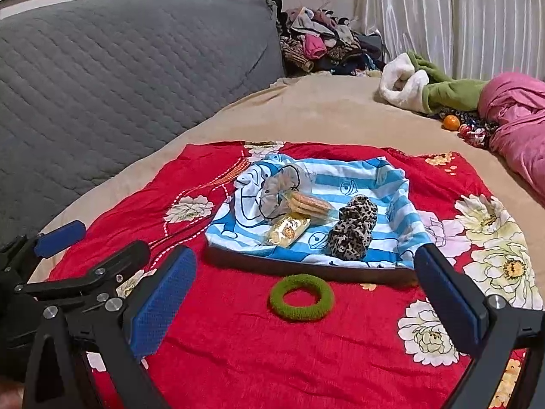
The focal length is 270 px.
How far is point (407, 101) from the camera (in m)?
1.009
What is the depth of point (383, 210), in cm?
47.3
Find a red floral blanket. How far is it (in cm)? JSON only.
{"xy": [310, 356], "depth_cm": 24.2}
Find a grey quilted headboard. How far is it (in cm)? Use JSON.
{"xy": [94, 76], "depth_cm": 56.5}
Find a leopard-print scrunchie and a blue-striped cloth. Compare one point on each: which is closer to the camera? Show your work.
Leopard-print scrunchie: at (353, 229), depth ≈ 36.4 cm
Blue-striped cloth: at (379, 179), depth ≈ 50.4 cm
Depths: 36.4 < 50.4
Closer to the camera: leopard-print scrunchie
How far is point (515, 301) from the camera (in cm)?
24.5
